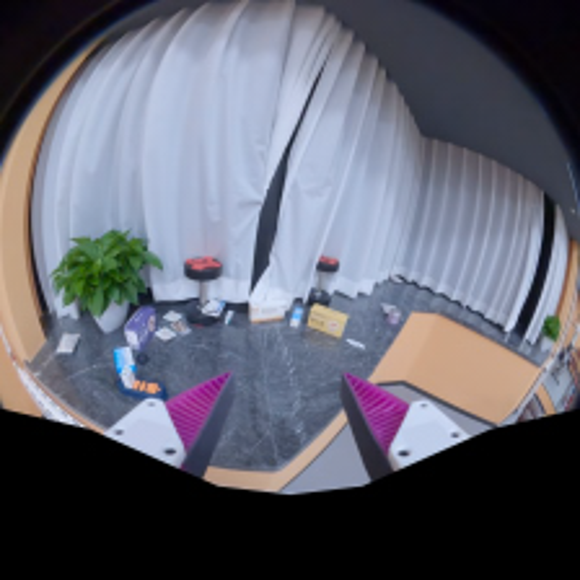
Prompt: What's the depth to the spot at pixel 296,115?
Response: 66.4 cm.

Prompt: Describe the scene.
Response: A fisheye view shows a room with long white curtains and a dark, veined floor. A leafy potted plant, two stools with red and black seats, and several boxes and small items are spread across the floor. Two gripper fingers with magenta ridged pads reach in from the bottom.

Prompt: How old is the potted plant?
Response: I can't tell the plant's age from a photo.

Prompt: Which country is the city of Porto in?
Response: Porto is in Portugal.

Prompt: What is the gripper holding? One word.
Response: Nothing

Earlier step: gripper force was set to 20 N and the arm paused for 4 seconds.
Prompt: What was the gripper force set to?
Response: The gripper force was set to 20 N.

